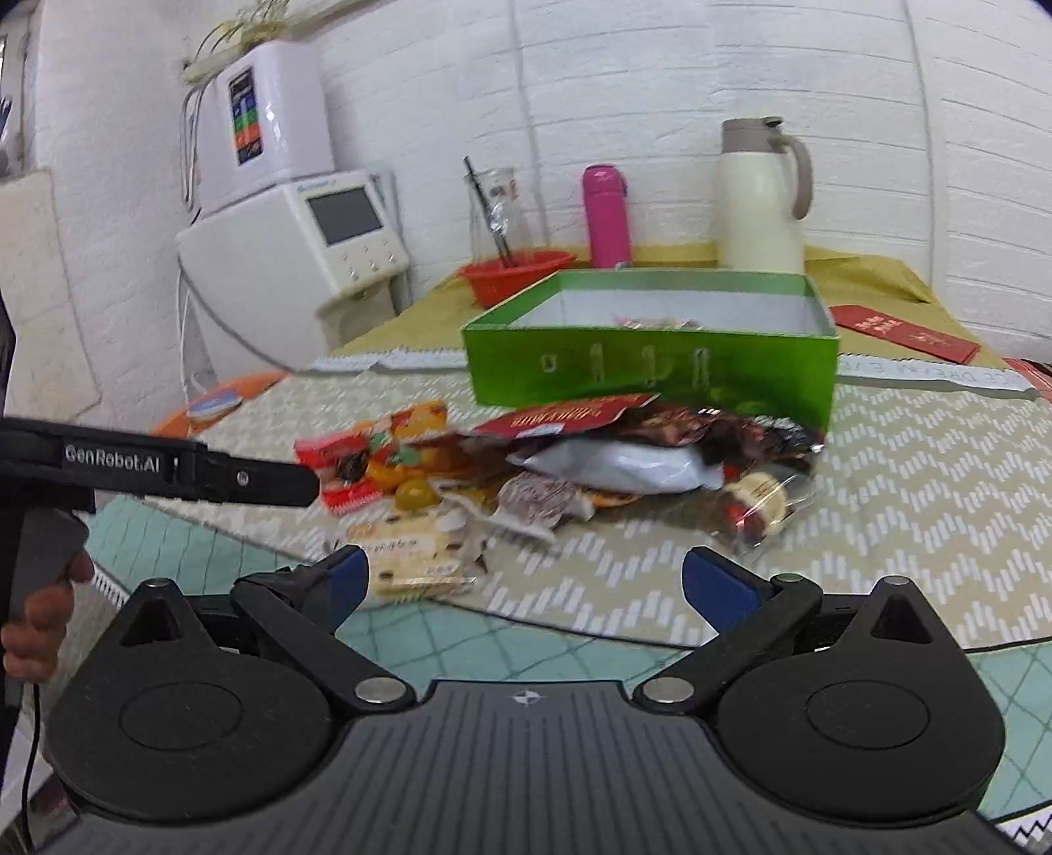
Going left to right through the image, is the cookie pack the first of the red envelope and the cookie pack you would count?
Yes
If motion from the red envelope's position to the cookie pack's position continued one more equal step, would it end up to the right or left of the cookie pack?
Left
